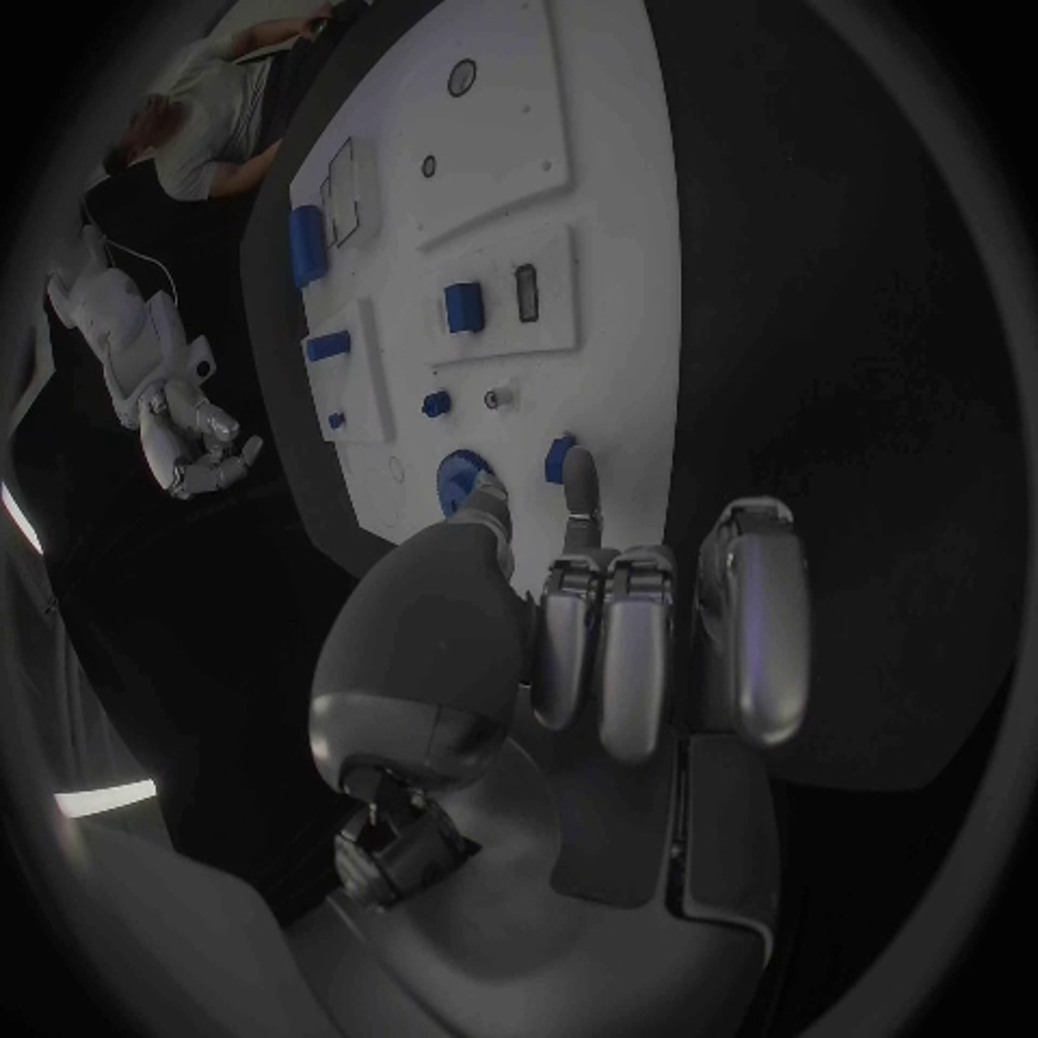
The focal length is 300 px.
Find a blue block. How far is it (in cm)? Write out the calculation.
Position in the image: (463, 301)
Endpoints: (464, 284), (464, 331)
Span in pixels = 331 - 284 = 47 px
Physical span ~ 2.3 cm
Distance from the camera = focal length * physical span / span in pixels = 300 * 2.3 / 47 = 14.7 cm
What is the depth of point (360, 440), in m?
0.28
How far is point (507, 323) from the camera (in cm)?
15.3
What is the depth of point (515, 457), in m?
0.20
